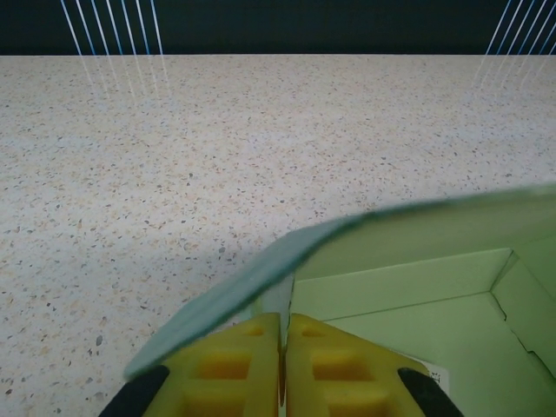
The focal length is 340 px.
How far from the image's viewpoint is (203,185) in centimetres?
27.0

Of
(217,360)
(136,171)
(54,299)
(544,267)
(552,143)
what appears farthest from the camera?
(552,143)

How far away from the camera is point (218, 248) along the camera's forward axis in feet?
0.740

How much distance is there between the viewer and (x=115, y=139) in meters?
0.311

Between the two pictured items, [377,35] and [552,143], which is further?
[377,35]

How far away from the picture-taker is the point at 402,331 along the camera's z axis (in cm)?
18.3

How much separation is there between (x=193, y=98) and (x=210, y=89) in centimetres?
2.8

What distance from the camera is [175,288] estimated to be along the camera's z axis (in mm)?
202

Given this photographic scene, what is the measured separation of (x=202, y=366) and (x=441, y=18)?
1.934ft

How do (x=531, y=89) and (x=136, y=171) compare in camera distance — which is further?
(x=531, y=89)

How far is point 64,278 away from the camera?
204 mm

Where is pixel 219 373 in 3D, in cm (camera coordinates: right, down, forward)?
(-1.2, 3.5, 7.2)

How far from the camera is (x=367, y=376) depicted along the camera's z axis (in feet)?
0.205

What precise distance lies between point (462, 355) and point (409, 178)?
15.0 cm

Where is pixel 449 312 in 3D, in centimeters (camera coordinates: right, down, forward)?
(9.8, 6.0, 19.2)

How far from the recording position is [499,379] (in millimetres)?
173

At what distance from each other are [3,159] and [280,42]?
375 mm

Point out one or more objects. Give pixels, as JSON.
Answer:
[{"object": "paper box", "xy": [417, 287]}]
